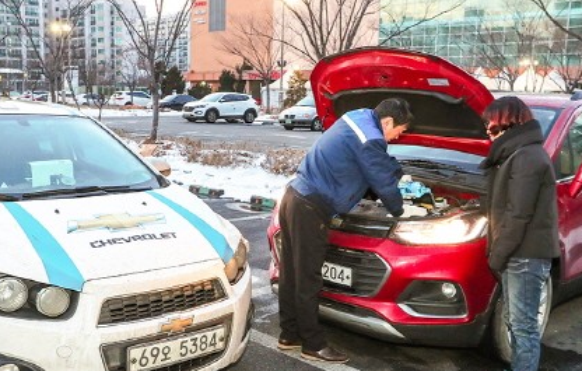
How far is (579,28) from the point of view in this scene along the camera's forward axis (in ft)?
147

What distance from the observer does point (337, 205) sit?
3529mm

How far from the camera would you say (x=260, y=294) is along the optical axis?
5.03m

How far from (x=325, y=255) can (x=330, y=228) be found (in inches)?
6.8

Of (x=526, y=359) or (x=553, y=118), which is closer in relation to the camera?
(x=526, y=359)

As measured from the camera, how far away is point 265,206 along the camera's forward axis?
8.55 m

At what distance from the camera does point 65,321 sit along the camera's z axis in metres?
2.58

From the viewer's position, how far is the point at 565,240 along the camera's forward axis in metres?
3.81

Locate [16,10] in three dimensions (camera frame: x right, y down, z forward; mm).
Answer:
(-9119, -5802, 20112)

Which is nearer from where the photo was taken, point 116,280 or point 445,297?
point 116,280

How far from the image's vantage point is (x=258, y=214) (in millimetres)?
8193

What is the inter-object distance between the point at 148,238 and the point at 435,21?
5355cm

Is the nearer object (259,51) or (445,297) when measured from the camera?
(445,297)

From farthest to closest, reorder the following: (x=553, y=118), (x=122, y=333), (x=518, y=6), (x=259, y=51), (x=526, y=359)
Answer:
(x=259, y=51) > (x=518, y=6) > (x=553, y=118) > (x=526, y=359) > (x=122, y=333)

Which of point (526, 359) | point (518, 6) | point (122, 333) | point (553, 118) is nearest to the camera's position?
point (122, 333)

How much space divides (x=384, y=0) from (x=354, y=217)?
5257 cm

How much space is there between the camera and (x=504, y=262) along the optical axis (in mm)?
3070

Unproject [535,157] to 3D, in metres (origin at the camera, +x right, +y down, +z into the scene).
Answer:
(1.13, -0.13, 2.94)

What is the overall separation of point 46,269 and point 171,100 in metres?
44.9

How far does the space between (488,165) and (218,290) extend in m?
1.49

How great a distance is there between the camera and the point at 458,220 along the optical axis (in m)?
3.56

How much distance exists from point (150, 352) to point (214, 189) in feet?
22.2

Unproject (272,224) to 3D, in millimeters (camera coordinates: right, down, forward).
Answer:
(-133, 272, 4313)
